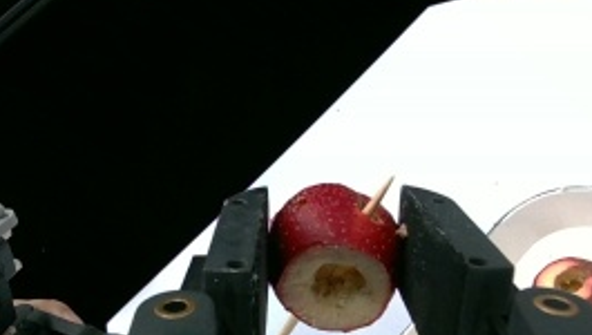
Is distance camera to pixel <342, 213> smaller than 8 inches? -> yes
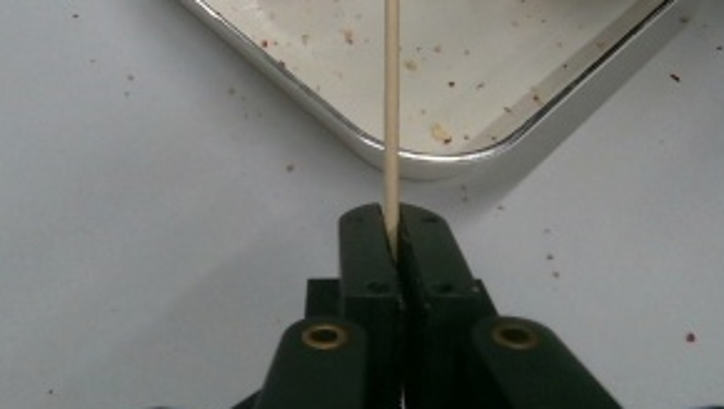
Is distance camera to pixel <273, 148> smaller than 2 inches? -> no
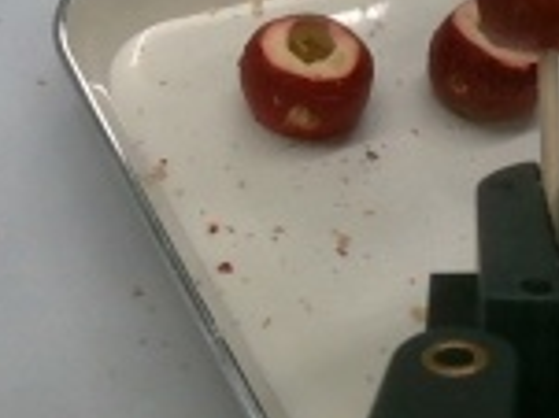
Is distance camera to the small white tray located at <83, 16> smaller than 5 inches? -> no
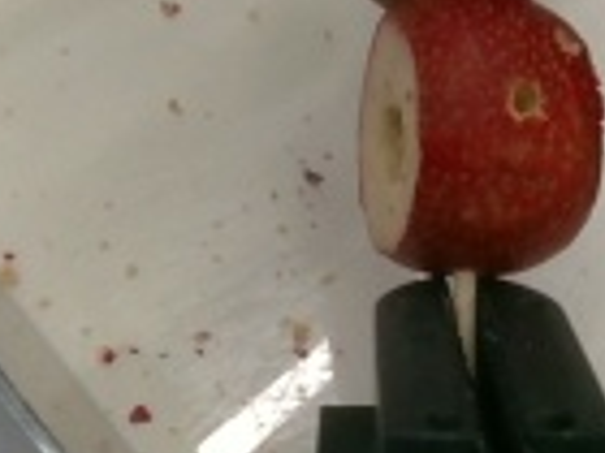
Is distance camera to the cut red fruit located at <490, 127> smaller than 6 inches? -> yes
